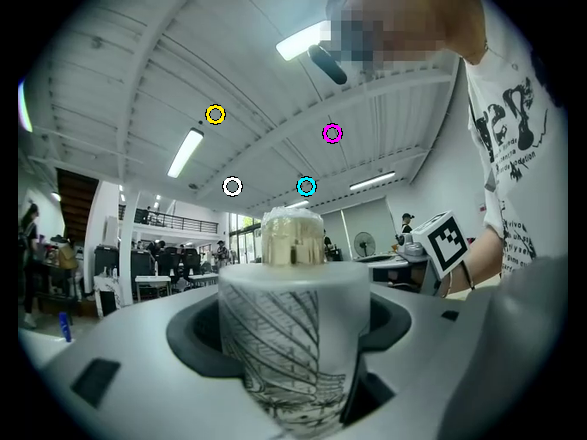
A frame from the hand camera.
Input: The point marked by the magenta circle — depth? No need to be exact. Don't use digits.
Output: Two hundred one centimetres.
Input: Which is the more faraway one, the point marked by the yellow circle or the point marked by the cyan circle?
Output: The point marked by the cyan circle.
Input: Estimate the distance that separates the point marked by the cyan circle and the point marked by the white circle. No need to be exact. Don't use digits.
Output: Two hundred seven centimetres.
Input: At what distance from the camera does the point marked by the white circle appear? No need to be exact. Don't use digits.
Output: Three hundred thirty-two centimetres.
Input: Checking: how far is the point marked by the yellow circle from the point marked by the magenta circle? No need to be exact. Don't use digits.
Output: One hundred ninety-four centimetres.
